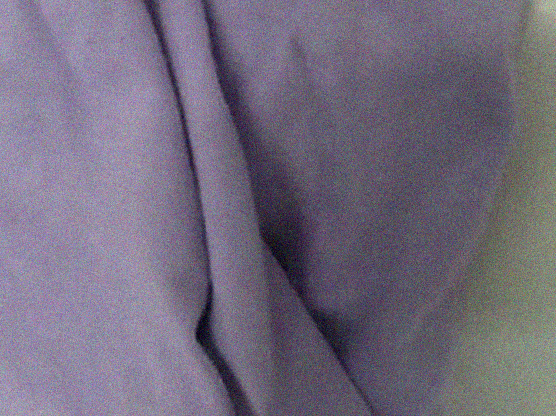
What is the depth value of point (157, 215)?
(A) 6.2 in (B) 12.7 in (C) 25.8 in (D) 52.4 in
A
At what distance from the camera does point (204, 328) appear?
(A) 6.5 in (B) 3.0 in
A
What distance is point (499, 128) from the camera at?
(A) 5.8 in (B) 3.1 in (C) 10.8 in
A
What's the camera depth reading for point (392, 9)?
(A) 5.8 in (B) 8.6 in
A
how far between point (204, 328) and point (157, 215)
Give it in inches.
1.0 in
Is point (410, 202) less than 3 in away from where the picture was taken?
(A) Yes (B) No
B
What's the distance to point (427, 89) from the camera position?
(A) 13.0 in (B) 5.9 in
B
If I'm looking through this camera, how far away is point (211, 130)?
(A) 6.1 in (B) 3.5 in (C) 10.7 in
A
